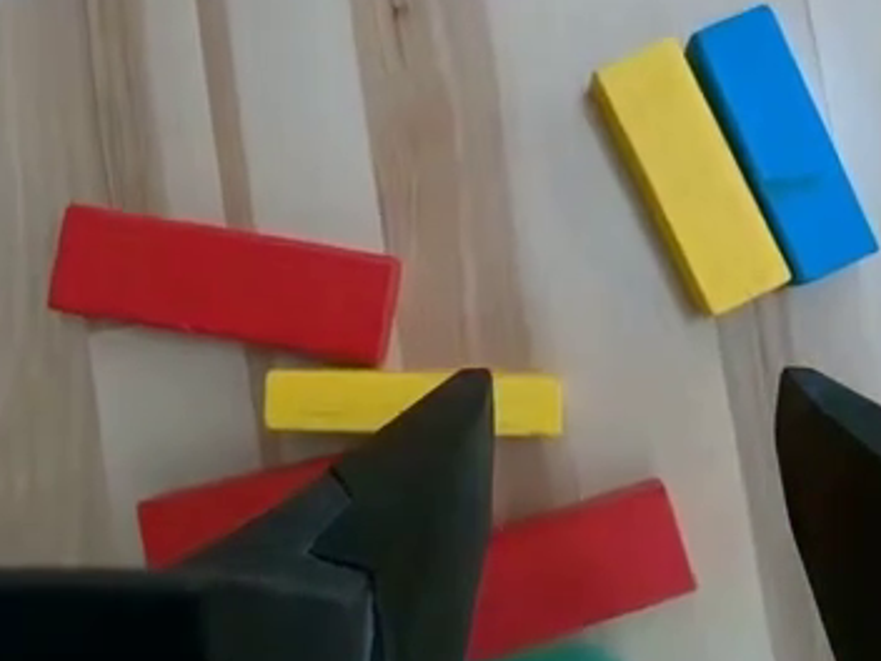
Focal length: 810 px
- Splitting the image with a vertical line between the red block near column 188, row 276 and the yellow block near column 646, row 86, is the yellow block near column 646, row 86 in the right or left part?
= right
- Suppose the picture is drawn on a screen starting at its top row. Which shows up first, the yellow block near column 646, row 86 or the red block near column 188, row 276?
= the yellow block
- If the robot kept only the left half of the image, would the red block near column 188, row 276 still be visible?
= yes
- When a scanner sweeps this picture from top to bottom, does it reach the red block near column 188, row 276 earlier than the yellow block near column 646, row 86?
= no
